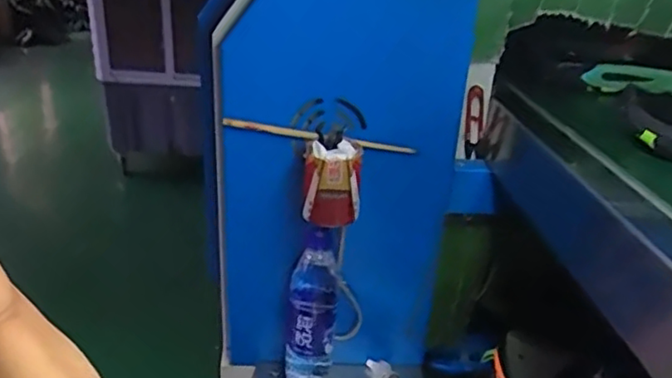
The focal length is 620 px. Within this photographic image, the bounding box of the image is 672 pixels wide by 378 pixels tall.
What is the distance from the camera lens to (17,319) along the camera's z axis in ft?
1.141

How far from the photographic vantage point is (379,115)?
0.839 meters

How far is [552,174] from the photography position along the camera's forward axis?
23.61 inches

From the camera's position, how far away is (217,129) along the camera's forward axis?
75.5 cm

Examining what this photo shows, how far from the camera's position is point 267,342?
33.18 inches

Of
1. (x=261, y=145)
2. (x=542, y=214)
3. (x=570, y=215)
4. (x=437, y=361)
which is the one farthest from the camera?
(x=437, y=361)

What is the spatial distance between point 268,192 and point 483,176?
262mm

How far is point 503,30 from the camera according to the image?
751mm

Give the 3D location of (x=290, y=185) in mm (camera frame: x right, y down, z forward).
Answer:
(-55, -3, 748)

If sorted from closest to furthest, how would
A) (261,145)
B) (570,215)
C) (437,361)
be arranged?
(570,215), (261,145), (437,361)

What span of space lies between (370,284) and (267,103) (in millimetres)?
311

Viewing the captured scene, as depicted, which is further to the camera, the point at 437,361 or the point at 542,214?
the point at 437,361

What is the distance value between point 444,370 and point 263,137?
0.453 m

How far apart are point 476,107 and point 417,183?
125mm

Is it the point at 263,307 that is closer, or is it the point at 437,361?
the point at 263,307

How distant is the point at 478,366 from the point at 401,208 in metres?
0.272

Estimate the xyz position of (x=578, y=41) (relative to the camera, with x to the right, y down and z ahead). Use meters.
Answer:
(0.341, -0.206, 0.911)

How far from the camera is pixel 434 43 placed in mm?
750

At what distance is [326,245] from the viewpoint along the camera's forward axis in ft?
2.466

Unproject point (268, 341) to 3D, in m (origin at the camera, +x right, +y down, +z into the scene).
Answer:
(-0.093, 0.211, 0.843)

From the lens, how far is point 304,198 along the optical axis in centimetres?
73.9

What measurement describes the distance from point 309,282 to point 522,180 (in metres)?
0.286

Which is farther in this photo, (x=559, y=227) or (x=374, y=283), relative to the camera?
(x=374, y=283)
